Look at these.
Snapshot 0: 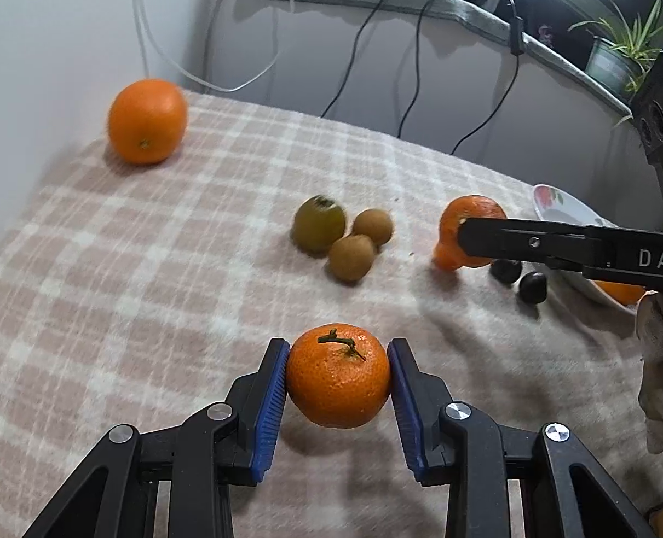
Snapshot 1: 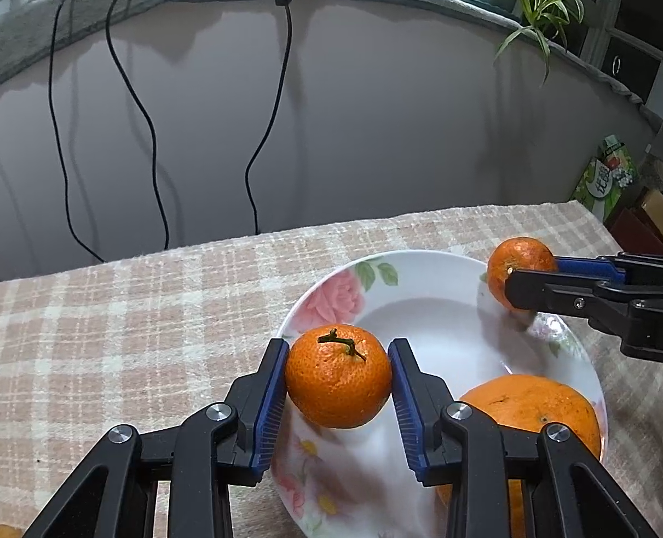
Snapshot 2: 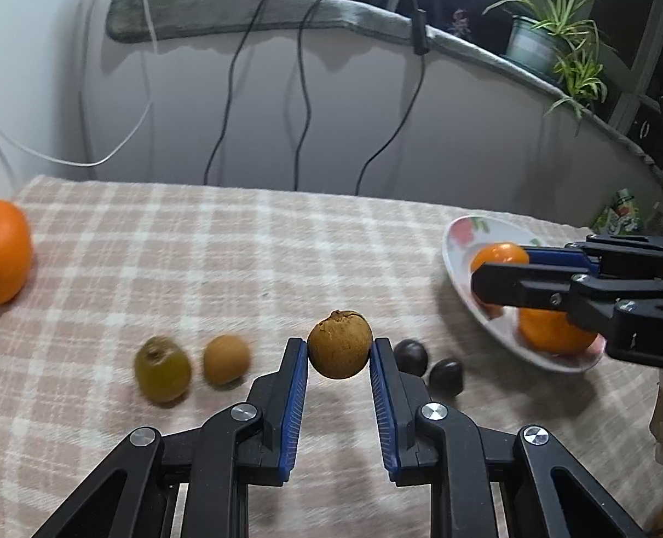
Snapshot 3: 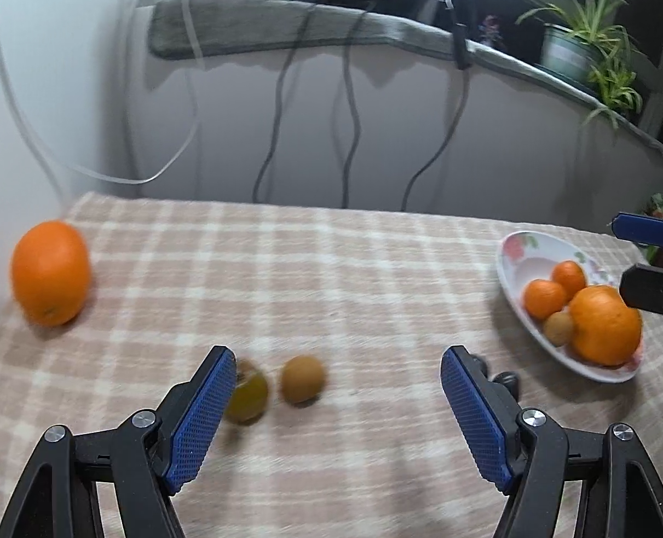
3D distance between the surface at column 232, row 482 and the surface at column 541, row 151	655 millimetres
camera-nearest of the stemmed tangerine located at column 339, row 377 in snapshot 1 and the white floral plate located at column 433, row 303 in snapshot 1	the stemmed tangerine
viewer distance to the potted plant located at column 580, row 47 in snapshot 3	396 millimetres
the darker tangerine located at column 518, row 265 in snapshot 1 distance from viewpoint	146 millimetres
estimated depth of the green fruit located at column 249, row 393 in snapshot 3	157 millimetres
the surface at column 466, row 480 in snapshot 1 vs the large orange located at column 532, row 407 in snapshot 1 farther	the large orange located at column 532, row 407 in snapshot 1
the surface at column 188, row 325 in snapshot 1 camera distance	176 millimetres
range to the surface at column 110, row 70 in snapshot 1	238 millimetres
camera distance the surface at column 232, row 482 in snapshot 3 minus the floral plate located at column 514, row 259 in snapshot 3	-137 millimetres
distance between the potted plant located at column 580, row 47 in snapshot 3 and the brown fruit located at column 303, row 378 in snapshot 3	714 millimetres
